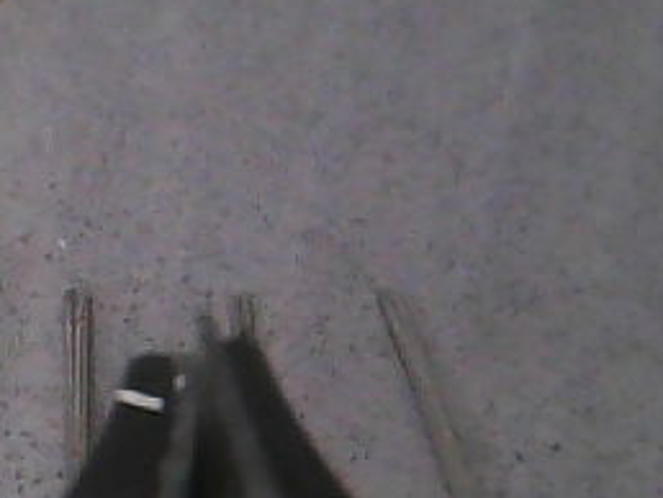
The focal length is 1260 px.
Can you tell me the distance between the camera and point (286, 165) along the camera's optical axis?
0.522m

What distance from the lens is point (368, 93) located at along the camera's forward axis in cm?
56.7

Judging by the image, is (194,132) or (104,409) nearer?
(104,409)

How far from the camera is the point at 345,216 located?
50.0 cm

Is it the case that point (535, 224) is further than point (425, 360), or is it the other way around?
point (535, 224)

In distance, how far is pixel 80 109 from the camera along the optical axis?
537 millimetres

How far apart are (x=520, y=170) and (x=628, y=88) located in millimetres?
89

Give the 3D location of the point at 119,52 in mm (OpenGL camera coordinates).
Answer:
(-97, 90, -574)

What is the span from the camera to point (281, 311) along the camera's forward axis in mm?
456

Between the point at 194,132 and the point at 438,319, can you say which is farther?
the point at 194,132

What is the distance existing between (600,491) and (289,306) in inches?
4.64

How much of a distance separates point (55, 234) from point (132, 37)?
0.478 ft

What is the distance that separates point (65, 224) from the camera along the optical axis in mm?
478

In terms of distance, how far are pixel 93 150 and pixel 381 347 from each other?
15.2 centimetres

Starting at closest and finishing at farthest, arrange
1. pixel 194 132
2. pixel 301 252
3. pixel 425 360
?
pixel 425 360 < pixel 301 252 < pixel 194 132

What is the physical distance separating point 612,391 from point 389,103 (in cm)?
17.4

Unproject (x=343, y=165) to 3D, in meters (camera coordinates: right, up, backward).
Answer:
(0.005, 0.034, -0.525)

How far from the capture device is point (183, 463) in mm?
93

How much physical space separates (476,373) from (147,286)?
11.8 cm

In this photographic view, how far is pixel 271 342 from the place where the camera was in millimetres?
443

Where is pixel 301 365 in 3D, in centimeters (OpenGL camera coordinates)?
(-1.0, -3.9, -43.7)

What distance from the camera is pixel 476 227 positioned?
1.652 feet

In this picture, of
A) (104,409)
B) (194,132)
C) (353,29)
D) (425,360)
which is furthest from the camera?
(353,29)
